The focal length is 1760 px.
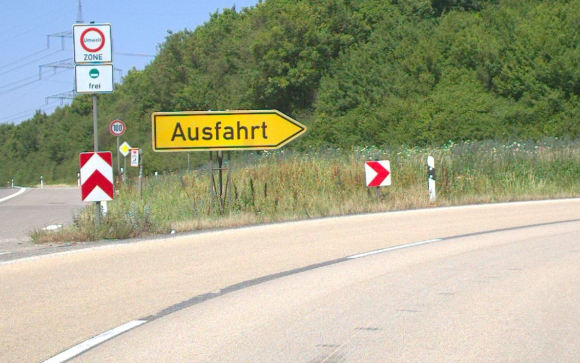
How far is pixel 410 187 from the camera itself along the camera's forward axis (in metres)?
35.3

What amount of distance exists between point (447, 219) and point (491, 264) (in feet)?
29.3

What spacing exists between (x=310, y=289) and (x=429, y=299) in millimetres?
1295

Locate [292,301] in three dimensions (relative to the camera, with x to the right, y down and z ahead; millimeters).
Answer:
(26, 1086, 15964)

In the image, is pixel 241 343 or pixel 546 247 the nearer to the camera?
pixel 241 343

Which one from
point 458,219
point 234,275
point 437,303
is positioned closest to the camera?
point 437,303

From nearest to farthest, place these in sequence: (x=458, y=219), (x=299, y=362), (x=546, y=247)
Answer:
(x=299, y=362) < (x=546, y=247) < (x=458, y=219)

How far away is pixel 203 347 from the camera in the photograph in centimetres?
1260

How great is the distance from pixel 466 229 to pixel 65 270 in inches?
346

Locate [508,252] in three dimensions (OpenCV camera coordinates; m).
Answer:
(2.79, 0.90, 22.31)

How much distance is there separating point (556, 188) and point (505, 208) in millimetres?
6818

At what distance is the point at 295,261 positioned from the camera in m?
20.7

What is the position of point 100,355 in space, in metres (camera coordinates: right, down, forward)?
(-1.31, 1.20, 12.21)

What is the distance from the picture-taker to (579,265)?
67.4 feet

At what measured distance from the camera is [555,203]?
34151 mm

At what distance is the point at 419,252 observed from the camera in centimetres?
2189

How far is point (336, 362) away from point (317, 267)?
7875 millimetres

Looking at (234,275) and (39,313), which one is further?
(234,275)

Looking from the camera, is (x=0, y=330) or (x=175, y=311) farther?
(x=175, y=311)

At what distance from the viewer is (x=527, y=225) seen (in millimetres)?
27768

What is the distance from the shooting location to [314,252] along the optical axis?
21922mm

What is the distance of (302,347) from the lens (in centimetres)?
1266

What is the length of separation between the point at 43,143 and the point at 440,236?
6607 mm
